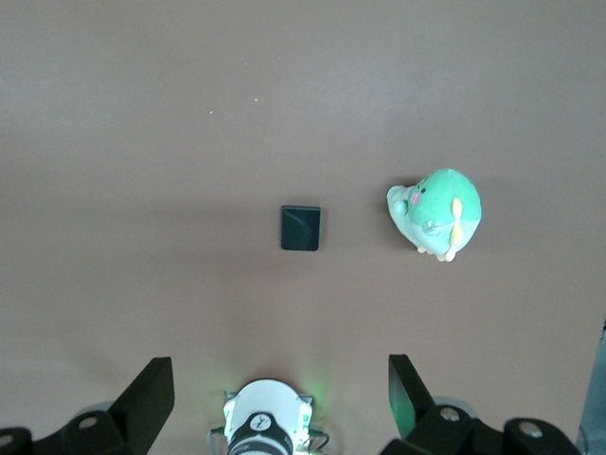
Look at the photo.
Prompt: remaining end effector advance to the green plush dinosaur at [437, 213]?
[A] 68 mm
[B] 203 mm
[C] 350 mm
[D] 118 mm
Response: [C] 350 mm

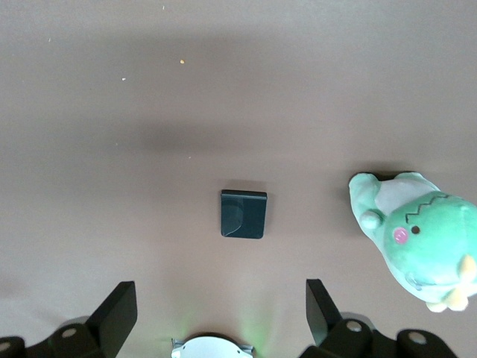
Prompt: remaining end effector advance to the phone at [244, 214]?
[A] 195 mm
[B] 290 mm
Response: [B] 290 mm

